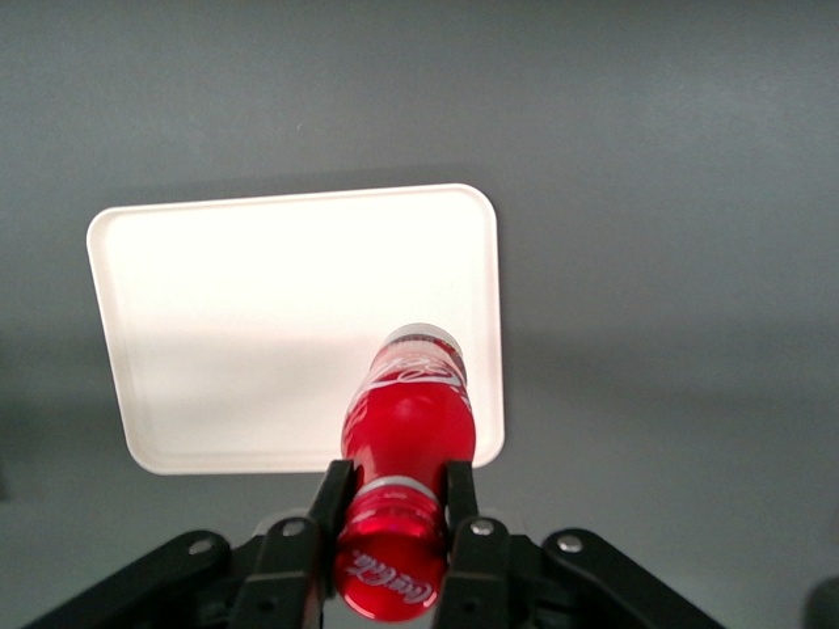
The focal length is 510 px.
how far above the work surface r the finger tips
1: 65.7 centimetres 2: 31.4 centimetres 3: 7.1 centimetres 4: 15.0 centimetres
2
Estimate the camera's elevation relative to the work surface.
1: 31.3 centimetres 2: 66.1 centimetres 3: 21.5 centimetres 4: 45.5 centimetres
4
